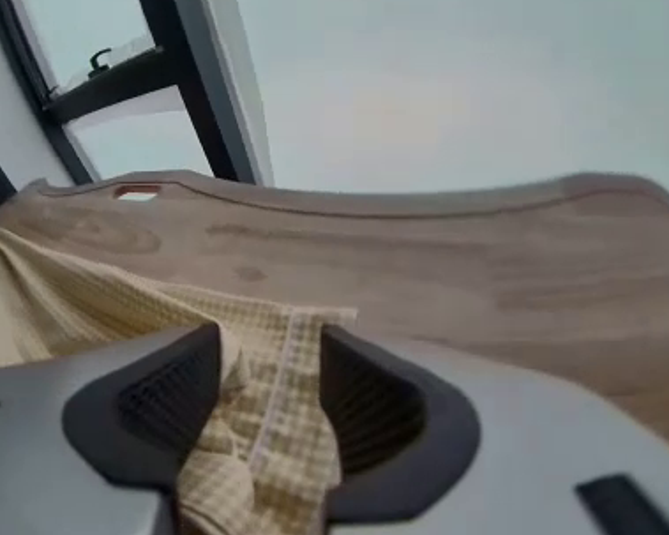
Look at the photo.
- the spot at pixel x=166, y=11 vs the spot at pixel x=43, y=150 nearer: the spot at pixel x=166, y=11
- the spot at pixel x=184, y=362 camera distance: 81 mm
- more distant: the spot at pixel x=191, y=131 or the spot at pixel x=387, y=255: the spot at pixel x=191, y=131
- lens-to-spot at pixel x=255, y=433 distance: 135 mm
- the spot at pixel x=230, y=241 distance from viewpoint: 232 mm
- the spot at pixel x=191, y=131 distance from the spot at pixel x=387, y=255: 687 mm
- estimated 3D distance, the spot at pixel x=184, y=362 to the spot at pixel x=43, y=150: 1355 mm
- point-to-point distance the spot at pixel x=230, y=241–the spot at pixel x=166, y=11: 518 mm
